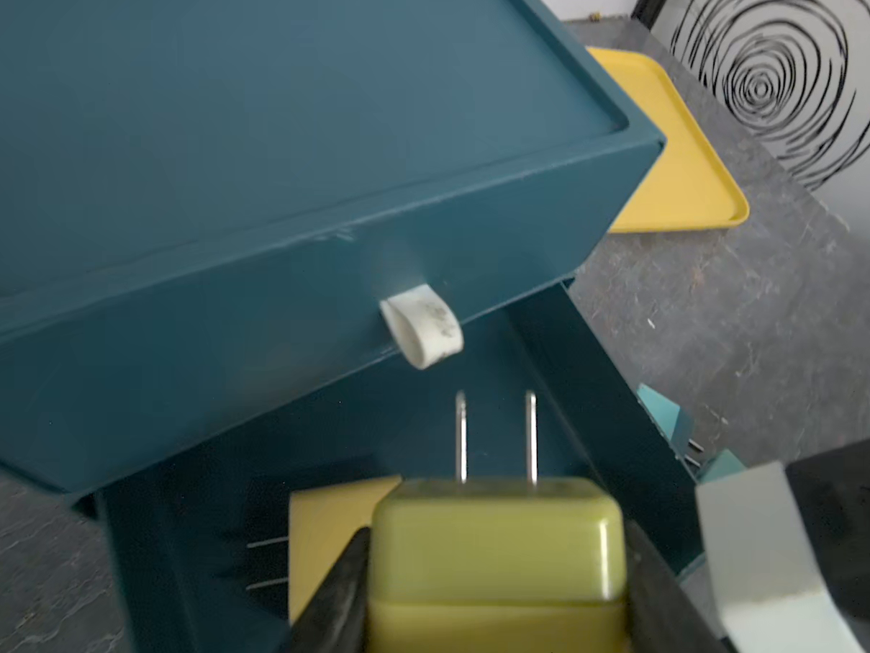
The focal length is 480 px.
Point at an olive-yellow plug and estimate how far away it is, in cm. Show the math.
Pixel: (496, 554)
Opposite edges: (371, 546), (623, 546)
Apparent span = 623 - 371 = 252 px
Physical span: about 4.0 cm
Depth = focal length * physical span / apparent span = 480 * 4.0 / 252 = 7.6 cm
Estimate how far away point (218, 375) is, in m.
0.118
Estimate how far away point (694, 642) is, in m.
0.063
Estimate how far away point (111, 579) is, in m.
0.234
